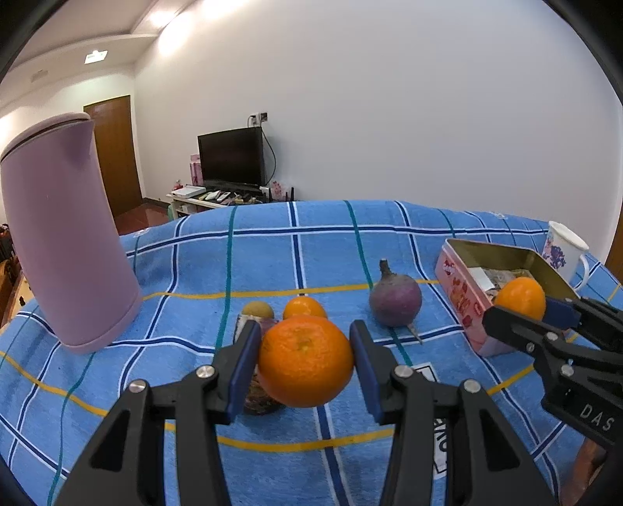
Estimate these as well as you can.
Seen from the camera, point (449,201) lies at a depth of 108 cm.
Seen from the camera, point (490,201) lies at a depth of 93 cm.
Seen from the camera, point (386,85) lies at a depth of 97 cm.
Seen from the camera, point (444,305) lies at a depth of 23 cm.
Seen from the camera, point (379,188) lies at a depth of 130 cm.
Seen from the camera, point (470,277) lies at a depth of 20 cm.
